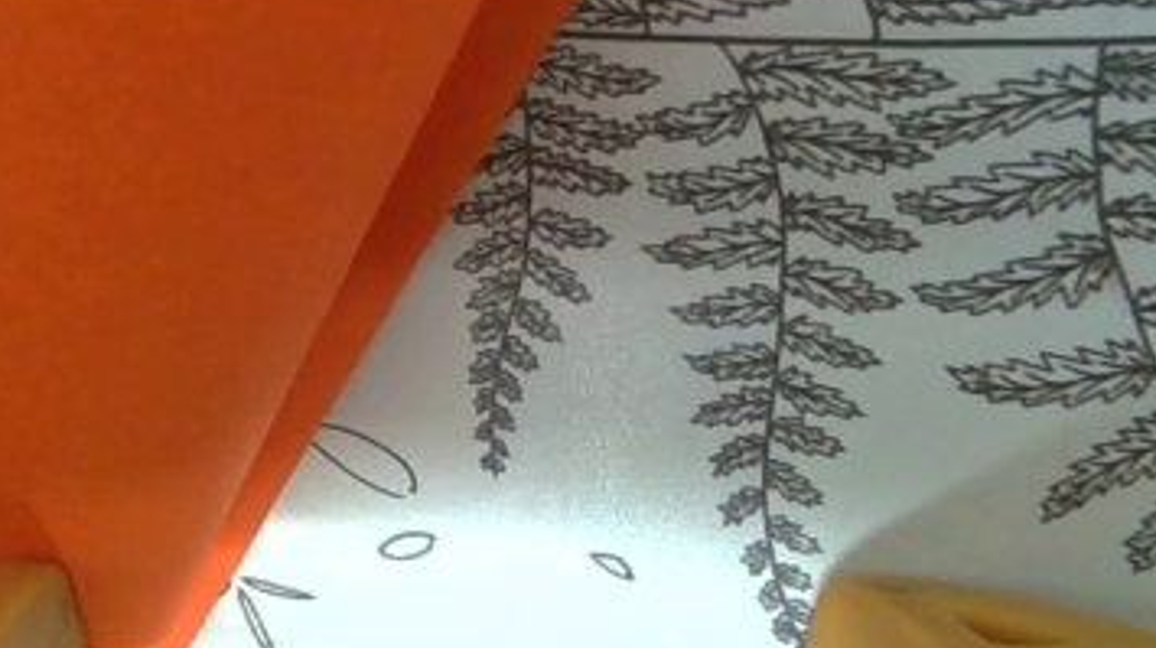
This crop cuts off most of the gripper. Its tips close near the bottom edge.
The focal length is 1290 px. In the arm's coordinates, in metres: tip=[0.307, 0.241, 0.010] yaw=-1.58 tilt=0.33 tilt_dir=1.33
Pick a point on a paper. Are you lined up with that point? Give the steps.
Paper: at (447, 646)
Spot straight below the gripper: (483, 583)
Gap right in the image ≈ -0.003 m
Gap up in the image ≈ -0.007 m
Image right, in the arm's axes = (cos(yaw), sin(yaw)) = (cos(-1.58), sin(-1.58)) = (-0.009, -1.000)
Image up, in the arm's axes = (-sin(yaw), cos(yaw)) = (1.000, -0.009)
Move = gap right × image right + gap up × image up = -0.003 × (-0.009, -1.000) + (-0.007) × (1.000, -0.009) = (-0.007, 0.003) m
Goal = tip + move = (0.307, 0.241) + (-0.007, 0.003) = (0.300, 0.244) m
Length of the move = √((-0.007)² + 0.003²) = 0.008 m
Lined up (within 0.02 m)? 0.008 < 0.02, so yes
